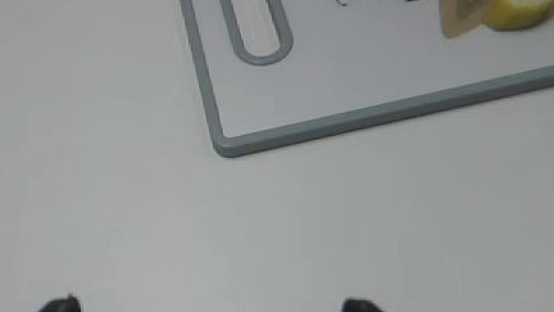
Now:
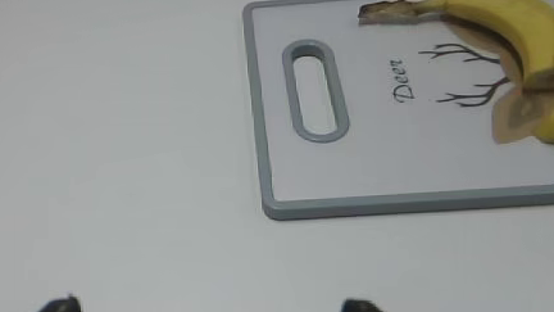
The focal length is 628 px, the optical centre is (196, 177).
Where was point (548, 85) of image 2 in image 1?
out of view
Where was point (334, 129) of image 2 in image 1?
[277, 47]
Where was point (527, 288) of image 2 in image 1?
[491, 190]
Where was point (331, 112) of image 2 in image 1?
[272, 27]
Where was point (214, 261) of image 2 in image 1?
[171, 211]
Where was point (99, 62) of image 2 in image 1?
[12, 2]
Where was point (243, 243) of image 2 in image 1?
[198, 187]
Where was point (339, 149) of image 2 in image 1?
[285, 69]
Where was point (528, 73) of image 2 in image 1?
out of view
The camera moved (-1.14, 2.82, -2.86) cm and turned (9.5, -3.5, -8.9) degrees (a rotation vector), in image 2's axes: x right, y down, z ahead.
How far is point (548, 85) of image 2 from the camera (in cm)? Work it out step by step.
Same point in image 1: out of view, so can't triangulate
Depth by eye ≈ 44.0 cm
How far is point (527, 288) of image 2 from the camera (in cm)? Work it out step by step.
Same point in image 1: (491, 190)
Lens distortion: small
Corrected for the turn = (491, 190) rotated by (-9.5, 3.5, 8.9) degrees = (533, 349)
Parallax in y = 349 - 288 = 61 px
Pixels from centre = 349 - 177 = 172 px
Depth = (focal length * move down - pixels from centre * move ahead) / parallax = (628 * 2.82 - 172 * (-2.86)) / 61 = (1770.96 - (-491.92)) / 61 = 2262.88 / 61 = 37.1 cm
